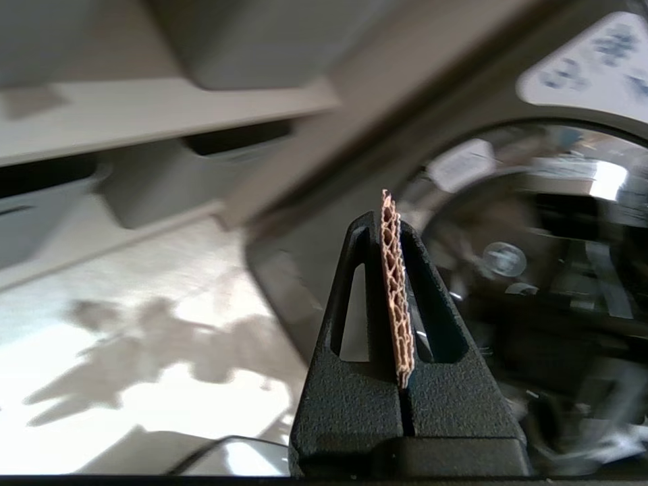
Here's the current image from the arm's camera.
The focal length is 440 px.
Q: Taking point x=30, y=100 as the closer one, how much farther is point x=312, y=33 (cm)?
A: around 8.5 cm
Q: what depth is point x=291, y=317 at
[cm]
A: around 101.3 cm
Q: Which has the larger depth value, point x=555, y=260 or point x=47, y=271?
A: point x=47, y=271
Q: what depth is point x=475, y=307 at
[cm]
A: around 73.3 cm
